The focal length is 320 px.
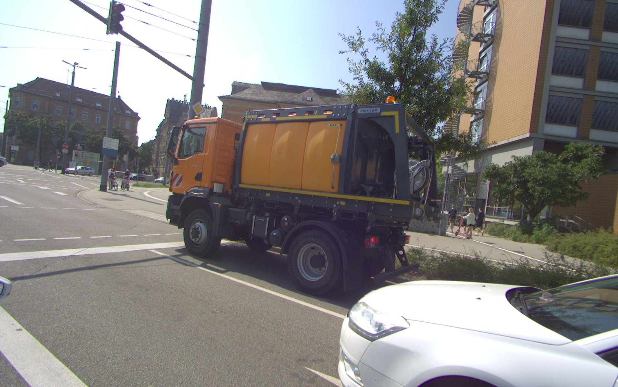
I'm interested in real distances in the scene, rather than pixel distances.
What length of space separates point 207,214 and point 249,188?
136cm

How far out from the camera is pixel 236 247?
8838mm

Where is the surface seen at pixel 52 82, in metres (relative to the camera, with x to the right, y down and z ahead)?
(-61.68, -27.56, 75.87)

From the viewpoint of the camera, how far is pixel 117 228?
9.28 meters

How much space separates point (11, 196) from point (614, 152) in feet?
126

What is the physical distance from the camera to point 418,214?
463cm

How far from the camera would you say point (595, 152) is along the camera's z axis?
20.5 m

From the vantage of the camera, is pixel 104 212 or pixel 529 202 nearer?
pixel 104 212

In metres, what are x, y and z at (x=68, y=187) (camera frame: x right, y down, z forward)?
(-17.65, -1.05, 23.18)

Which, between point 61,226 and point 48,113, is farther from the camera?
point 48,113

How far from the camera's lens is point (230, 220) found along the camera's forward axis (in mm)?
6457

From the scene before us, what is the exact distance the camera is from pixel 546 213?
26649 mm

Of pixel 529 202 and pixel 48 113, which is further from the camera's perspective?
pixel 48 113

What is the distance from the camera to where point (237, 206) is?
303 inches

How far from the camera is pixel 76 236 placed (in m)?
7.30

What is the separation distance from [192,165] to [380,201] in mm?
4503

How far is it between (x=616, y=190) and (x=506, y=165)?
6.59m

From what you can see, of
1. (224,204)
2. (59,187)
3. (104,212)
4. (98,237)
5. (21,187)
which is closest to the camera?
(224,204)

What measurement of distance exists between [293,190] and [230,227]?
189 centimetres

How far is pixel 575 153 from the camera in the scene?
2080 cm

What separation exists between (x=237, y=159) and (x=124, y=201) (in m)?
14.9

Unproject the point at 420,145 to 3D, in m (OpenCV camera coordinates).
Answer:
(2.30, -1.13, 6.62)

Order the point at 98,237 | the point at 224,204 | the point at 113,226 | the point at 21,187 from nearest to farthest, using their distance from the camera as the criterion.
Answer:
the point at 224,204
the point at 98,237
the point at 113,226
the point at 21,187
